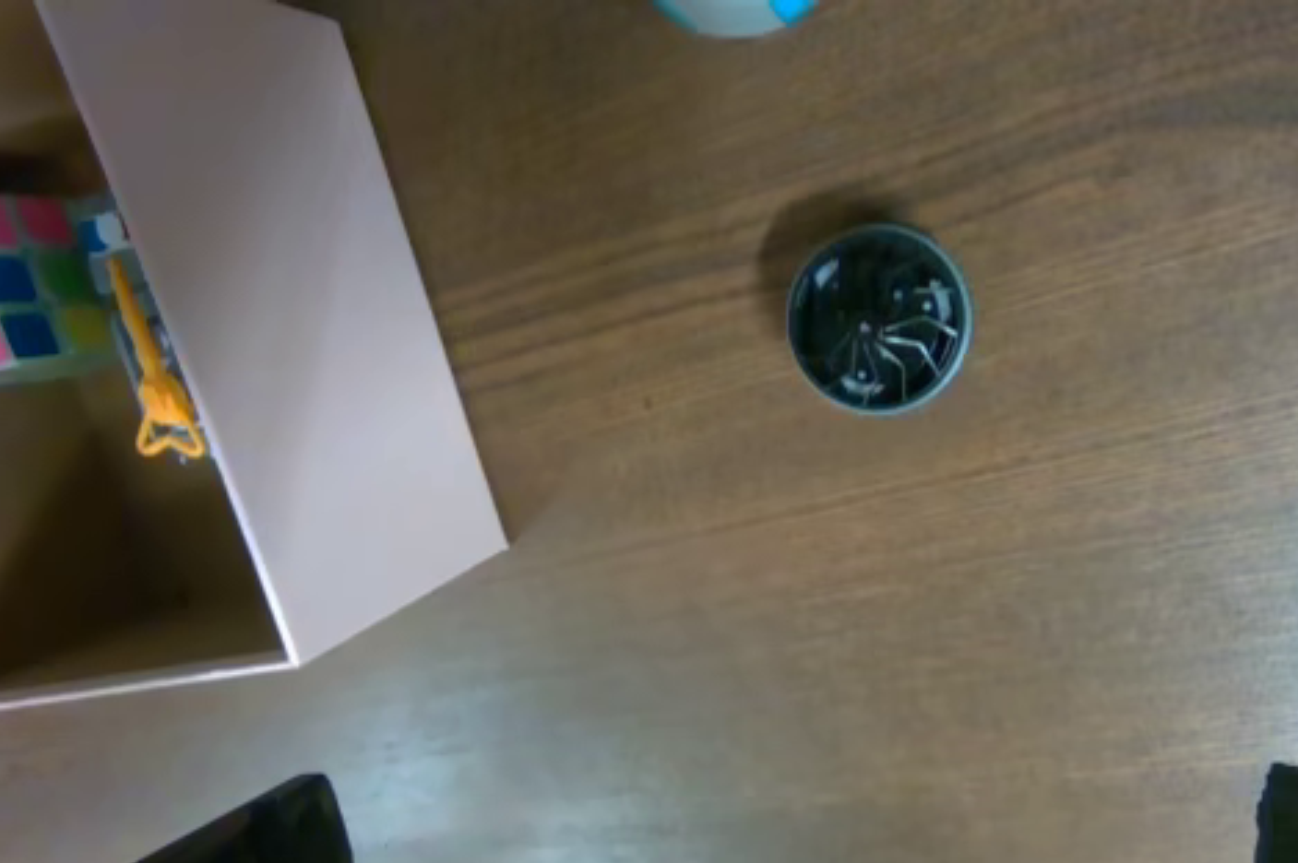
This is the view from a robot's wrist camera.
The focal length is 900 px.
A grasp on the small round black disc at (x=875, y=327) requires a jaw opening of about 0.052 m.
distance from the brown wooden tabletop at (x=1091, y=637) to the white-walled square cardboard box at (x=303, y=349) is roughly 0.261 m
A straight line from the multicoloured puzzle cube at (x=1, y=291) to the small round black disc at (x=875, y=327) would be 0.302 m long.
